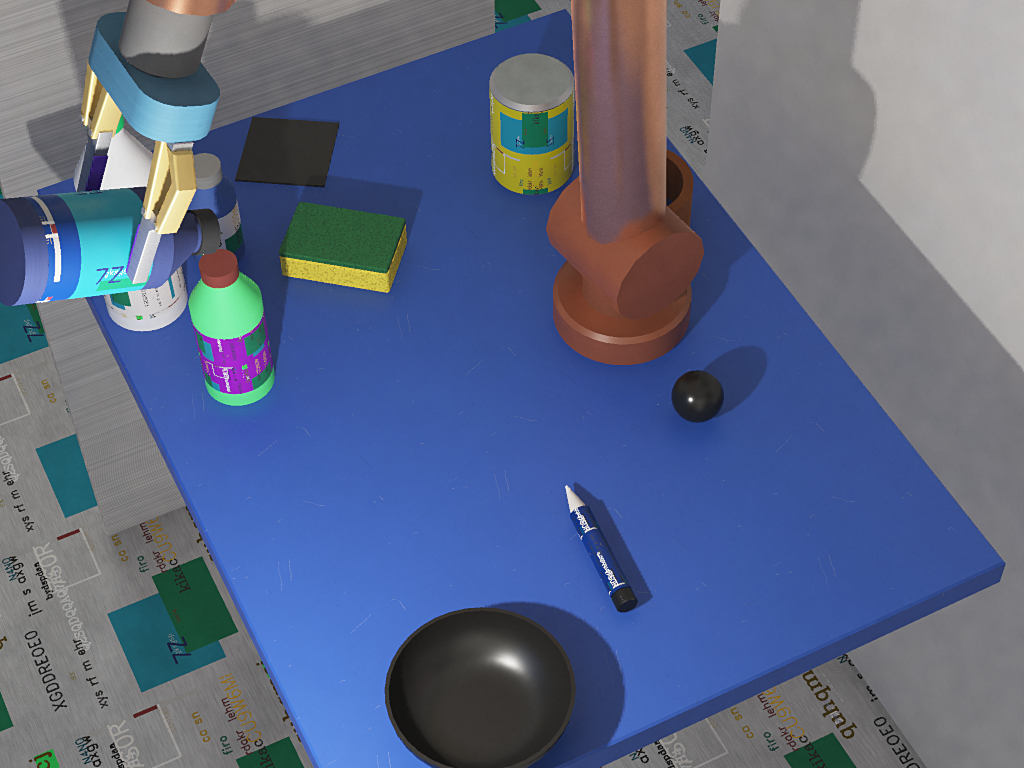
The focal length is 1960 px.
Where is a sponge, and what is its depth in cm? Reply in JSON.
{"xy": [343, 246], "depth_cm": 168.6}
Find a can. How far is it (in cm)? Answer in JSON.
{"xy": [532, 123], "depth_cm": 169.1}
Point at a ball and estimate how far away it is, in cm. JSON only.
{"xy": [697, 396], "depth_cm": 156.9}
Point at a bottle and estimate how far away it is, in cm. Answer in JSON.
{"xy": [231, 331], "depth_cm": 154.6}
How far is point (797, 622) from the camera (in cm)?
148.0
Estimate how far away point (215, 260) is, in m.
1.527
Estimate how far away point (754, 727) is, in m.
2.310
